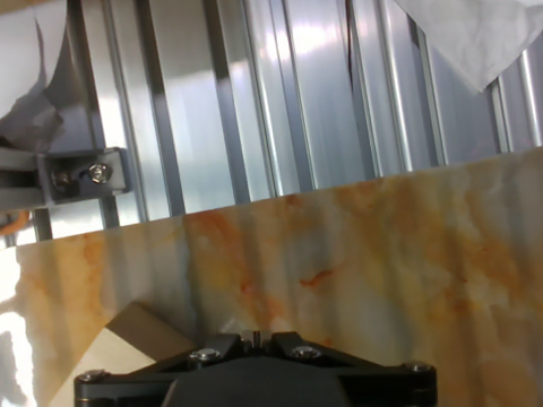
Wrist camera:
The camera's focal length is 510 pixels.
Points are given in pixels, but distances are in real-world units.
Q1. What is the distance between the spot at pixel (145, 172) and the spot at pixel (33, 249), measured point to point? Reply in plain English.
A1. The spot at pixel (145, 172) and the spot at pixel (33, 249) sit about 3.2 inches from each other.

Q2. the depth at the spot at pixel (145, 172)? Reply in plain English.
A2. The depth at the spot at pixel (145, 172) is 12.0 inches.

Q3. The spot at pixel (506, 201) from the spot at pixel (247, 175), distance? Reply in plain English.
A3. The direct distance between the spot at pixel (506, 201) and the spot at pixel (247, 175) works out to 6.2 inches.

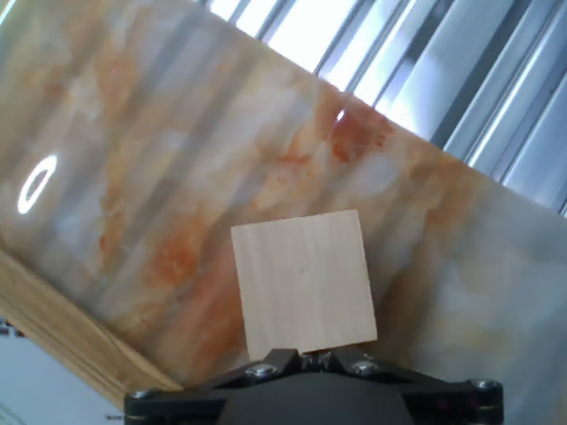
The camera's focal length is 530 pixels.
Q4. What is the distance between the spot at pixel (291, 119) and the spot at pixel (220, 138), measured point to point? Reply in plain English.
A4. The spot at pixel (291, 119) and the spot at pixel (220, 138) sit about 1.7 inches from each other.

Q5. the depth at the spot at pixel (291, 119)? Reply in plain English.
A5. The depth at the spot at pixel (291, 119) is 12.1 inches.

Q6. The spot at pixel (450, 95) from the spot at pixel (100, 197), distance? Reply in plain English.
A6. The direct distance between the spot at pixel (450, 95) and the spot at pixel (100, 197) works out to 8.2 inches.

